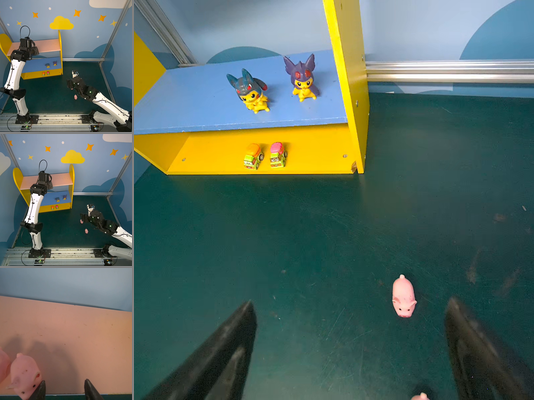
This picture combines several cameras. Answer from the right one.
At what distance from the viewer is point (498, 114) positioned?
18.40 inches

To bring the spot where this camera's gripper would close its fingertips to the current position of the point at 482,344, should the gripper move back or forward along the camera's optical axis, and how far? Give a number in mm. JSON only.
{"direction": "back", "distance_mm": 25}

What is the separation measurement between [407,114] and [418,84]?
81mm

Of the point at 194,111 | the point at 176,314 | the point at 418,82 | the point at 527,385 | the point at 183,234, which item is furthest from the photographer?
the point at 418,82

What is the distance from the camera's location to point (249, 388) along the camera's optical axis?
33.6 centimetres

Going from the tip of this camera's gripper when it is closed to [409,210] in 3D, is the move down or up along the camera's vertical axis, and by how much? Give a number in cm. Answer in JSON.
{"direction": "up", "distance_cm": 2.9}

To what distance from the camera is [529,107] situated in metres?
0.46

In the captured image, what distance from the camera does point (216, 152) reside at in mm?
586

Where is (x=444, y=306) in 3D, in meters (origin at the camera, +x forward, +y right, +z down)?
(0.327, 0.161, 0.144)

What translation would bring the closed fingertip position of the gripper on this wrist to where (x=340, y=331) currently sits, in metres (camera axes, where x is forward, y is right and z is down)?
(0.245, 0.006, 0.135)

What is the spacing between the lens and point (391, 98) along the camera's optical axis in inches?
22.12

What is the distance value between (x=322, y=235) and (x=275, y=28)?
0.49 meters

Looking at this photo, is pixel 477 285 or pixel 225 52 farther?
pixel 225 52

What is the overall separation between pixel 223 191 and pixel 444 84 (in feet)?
1.87

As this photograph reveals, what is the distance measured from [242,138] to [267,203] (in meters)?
0.21

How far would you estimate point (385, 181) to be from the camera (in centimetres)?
44.8

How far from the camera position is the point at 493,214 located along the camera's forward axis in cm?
37.2

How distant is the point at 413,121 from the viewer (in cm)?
50.8

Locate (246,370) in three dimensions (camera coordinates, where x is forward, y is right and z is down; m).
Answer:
(0.096, -0.035, 0.064)

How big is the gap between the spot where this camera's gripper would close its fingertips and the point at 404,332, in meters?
0.28

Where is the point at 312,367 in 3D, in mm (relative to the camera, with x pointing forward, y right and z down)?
(330, -30, 219)

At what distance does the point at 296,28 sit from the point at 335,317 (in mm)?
588

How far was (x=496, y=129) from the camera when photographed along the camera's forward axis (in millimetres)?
451

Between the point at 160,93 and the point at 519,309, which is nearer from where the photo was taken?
the point at 519,309

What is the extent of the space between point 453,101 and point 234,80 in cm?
47.3

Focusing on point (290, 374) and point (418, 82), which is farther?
point (418, 82)

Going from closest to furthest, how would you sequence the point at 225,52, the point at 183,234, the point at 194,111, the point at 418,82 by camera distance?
the point at 194,111 < the point at 183,234 < the point at 418,82 < the point at 225,52
